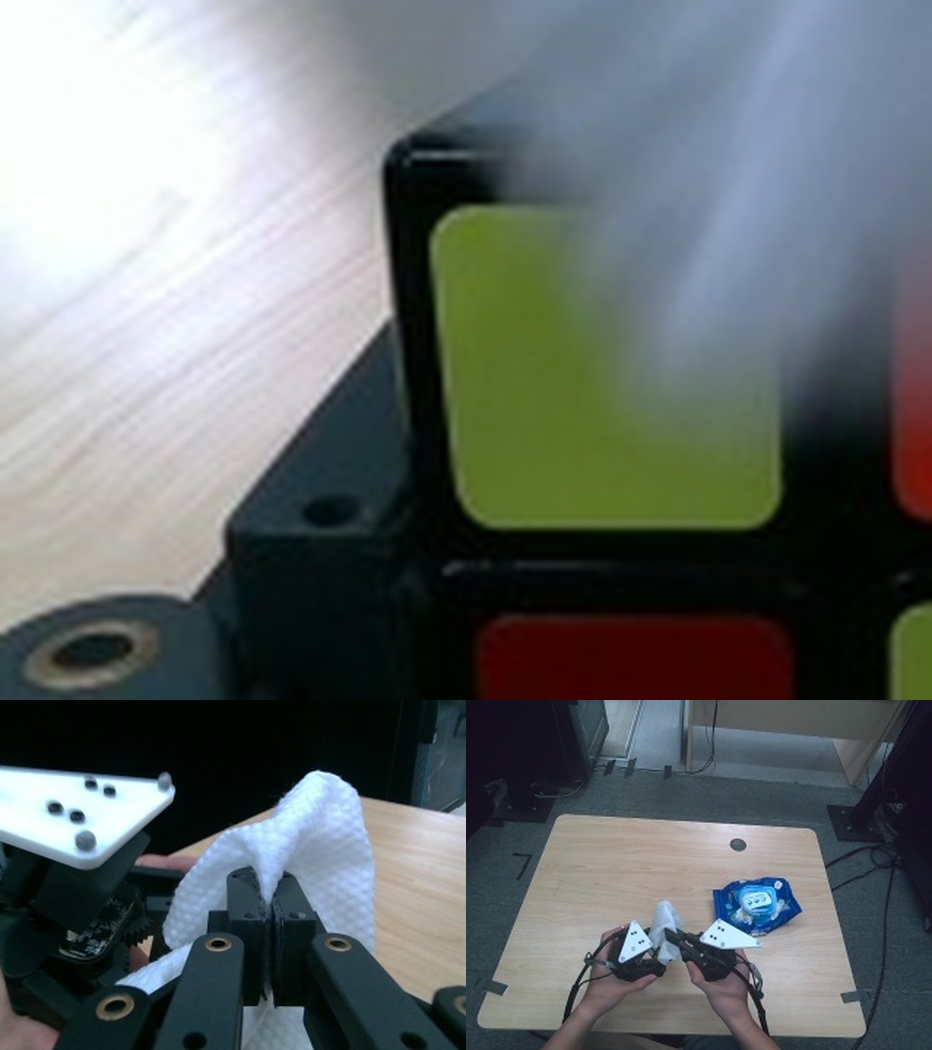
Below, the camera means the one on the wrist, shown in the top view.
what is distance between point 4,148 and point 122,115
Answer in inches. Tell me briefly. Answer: Going straight from point 4,148 to point 122,115 covers 0.9 inches.
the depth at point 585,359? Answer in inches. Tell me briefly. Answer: The distance from the camera to point 585,359 is 2.8 inches.
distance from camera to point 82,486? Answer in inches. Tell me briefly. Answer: Point 82,486 sits 9.4 inches from the camera.
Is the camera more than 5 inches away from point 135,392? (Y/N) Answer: Y
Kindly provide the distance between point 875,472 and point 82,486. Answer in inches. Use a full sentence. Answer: A straight line from point 875,472 to point 82,486 would be 7.4 inches long.
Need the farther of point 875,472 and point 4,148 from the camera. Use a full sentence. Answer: Comparing point 875,472 with point 4,148, the object at greater depth is point 4,148.
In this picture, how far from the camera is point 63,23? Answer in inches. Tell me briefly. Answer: Point 63,23 is at a depth of 13.1 inches.
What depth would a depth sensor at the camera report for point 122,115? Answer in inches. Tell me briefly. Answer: The camera's distance to point 122,115 comes out to 12.0 inches.
